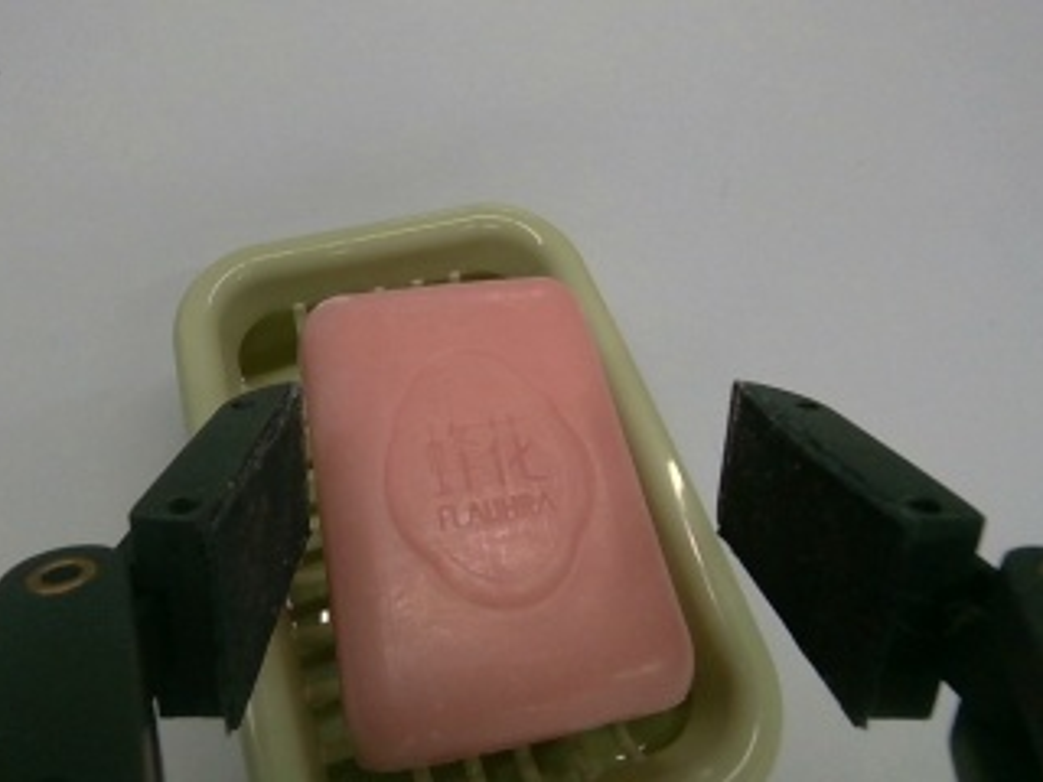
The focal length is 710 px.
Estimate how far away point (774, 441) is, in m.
0.086
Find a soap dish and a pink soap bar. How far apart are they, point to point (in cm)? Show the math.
Soap dish: pixel (712, 741), depth: about 11.2 cm
Pink soap bar: pixel (513, 637), depth: about 9.9 cm
Offset across the image: about 3.9 cm
Depth offset = 11.2 - 9.9 = 1.3 cm
Distance = sqrt(offset across the image^2 + depth offset^2) = sqrt(3.9^2 + 1.3^2) = 4.1 cm
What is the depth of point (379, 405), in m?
0.113
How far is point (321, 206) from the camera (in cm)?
18.8
